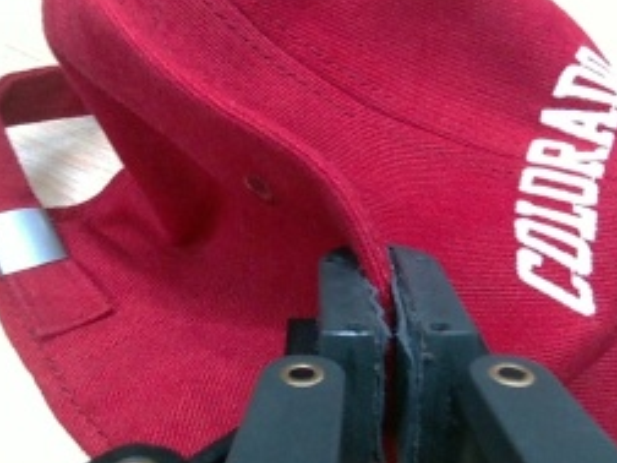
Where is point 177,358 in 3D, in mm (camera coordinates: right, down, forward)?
(-32, 31, 130)

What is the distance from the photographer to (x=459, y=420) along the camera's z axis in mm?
73

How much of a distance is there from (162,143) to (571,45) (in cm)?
9.9

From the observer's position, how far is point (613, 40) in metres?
0.24

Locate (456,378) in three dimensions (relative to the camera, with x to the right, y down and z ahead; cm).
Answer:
(2.1, 2.1, 7.3)

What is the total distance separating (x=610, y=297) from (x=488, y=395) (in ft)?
0.20

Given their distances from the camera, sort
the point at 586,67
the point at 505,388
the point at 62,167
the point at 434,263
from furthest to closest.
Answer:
1. the point at 62,167
2. the point at 586,67
3. the point at 434,263
4. the point at 505,388

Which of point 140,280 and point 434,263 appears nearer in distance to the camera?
point 434,263

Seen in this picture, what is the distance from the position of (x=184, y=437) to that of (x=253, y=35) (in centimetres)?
8.0

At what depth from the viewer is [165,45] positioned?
0.10 meters

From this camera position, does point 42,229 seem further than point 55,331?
Yes

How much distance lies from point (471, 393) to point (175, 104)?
2.74 inches

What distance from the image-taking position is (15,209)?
16.2 centimetres

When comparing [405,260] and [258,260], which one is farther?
[258,260]

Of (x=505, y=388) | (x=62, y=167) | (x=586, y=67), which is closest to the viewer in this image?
(x=505, y=388)

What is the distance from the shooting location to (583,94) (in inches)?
4.85

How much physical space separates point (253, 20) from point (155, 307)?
0.08 m

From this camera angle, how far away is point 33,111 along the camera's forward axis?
18.9 cm

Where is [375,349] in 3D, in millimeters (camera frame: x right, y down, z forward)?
(10, 17, 76)

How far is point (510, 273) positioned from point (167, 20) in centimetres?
8.1

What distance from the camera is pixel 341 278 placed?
94mm

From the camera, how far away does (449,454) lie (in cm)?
7.6

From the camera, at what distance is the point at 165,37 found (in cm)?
9.7
